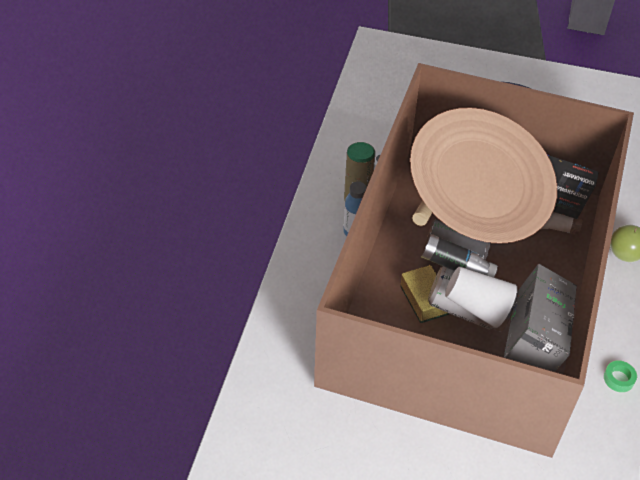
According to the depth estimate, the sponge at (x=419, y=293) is 1.7 m from the camera.
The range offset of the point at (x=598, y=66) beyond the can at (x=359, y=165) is 1.6 m.
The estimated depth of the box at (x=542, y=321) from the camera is 1.5 m.
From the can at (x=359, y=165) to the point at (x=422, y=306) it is 0.3 m.
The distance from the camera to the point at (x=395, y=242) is 1.8 m.
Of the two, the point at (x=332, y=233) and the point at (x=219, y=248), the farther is the point at (x=219, y=248).
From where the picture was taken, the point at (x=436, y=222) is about 1.8 m away.
